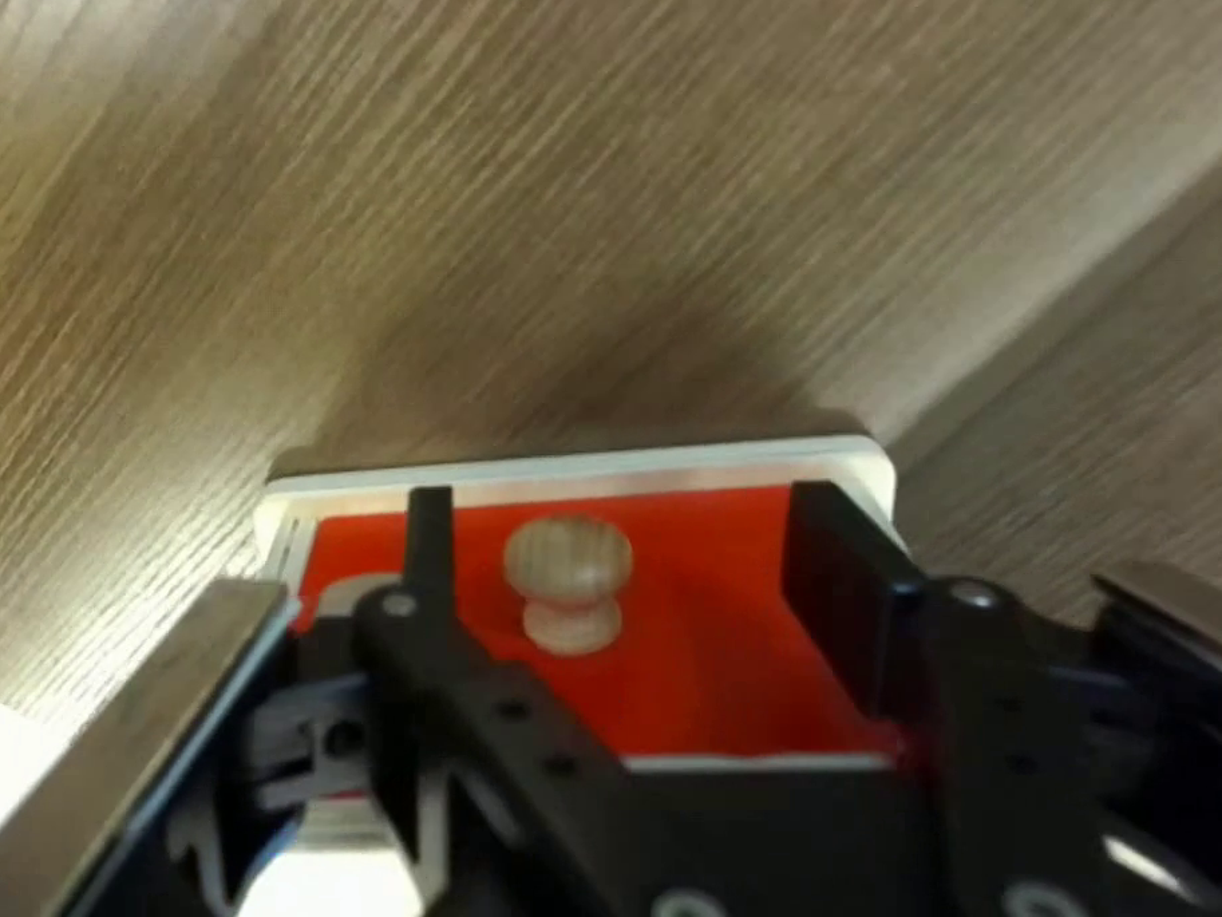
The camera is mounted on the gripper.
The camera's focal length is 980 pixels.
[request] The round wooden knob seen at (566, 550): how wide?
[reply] 0.9 inches.
